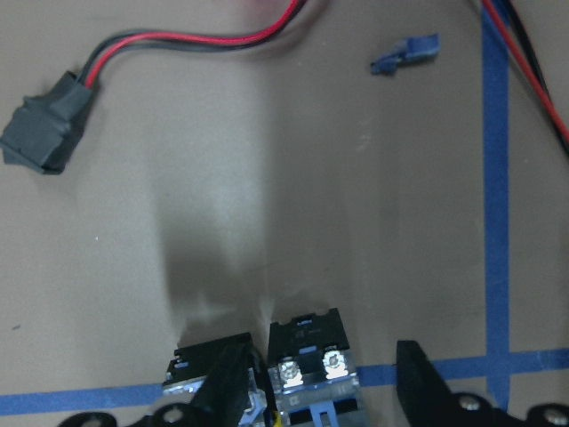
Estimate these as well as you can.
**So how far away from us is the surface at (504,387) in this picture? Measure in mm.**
181mm

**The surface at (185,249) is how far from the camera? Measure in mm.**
168mm

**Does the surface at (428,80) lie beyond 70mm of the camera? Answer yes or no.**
yes

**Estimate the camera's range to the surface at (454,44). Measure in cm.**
15.5cm

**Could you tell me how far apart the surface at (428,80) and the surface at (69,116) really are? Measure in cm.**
13.2cm

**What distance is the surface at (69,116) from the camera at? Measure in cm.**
14.5cm

